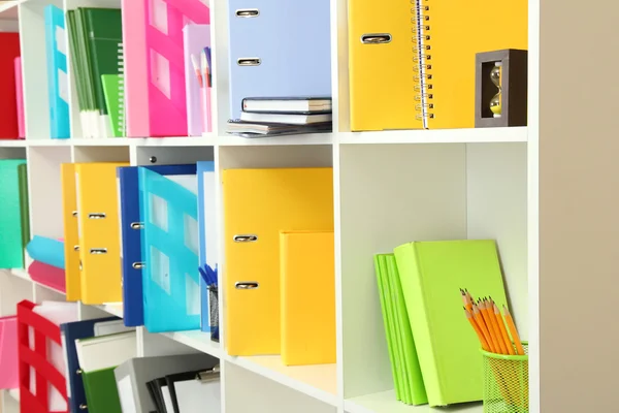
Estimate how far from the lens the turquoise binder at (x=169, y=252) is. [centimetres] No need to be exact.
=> Roughly 240cm from the viewpoint.
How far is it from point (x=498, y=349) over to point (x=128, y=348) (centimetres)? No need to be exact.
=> They're about 115cm apart.
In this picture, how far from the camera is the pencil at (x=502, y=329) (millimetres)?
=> 1726mm, roughly.
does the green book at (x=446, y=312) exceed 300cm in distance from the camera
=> No.
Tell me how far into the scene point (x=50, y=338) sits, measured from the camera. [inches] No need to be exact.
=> Depth: 113in.
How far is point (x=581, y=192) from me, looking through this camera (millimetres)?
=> That's 1616mm.
